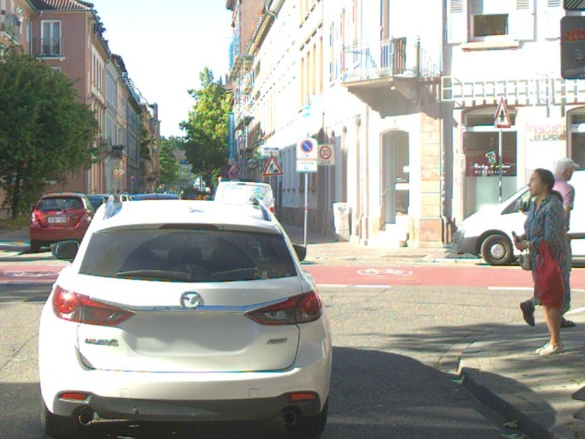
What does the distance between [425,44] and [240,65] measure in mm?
50085

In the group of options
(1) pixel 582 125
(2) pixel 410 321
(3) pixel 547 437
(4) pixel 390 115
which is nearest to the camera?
(3) pixel 547 437

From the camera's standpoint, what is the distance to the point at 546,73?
27.1 meters

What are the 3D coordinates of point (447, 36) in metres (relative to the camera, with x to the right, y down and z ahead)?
(4.03, -4.54, 27.77)

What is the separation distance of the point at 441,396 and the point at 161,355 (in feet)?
10.6

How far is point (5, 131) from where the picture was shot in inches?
1559

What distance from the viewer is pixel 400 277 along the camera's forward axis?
18.4 metres

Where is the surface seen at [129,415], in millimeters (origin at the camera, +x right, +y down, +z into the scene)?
(-898, 1027, 5830)

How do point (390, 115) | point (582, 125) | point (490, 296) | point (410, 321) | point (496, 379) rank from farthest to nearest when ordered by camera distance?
point (390, 115)
point (582, 125)
point (490, 296)
point (410, 321)
point (496, 379)

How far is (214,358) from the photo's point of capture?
5.82 metres

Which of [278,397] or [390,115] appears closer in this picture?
[278,397]

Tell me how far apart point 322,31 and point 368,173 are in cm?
1209

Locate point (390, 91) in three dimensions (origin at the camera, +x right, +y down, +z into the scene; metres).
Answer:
(2.66, -3.33, 28.90)

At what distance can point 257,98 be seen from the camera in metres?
74.8

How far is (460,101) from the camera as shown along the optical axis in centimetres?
2779

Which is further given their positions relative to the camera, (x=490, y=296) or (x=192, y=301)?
(x=490, y=296)

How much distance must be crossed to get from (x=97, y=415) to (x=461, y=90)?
75.6ft

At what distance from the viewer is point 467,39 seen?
27614mm

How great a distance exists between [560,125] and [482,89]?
2130mm

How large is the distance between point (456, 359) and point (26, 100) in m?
34.3

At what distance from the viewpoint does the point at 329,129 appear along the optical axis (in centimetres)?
3803

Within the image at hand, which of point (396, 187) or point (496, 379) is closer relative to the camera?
point (496, 379)

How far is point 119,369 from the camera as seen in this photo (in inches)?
228
